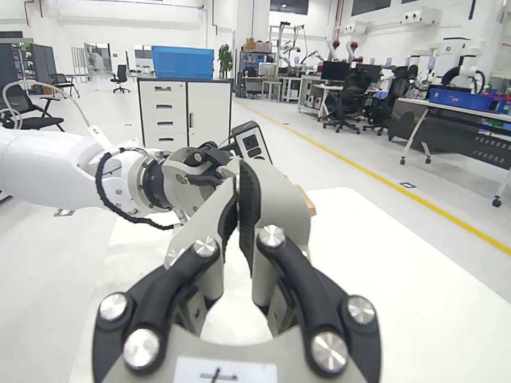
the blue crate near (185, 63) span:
0.5m
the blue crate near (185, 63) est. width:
0.2m
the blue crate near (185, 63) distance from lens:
2.0m
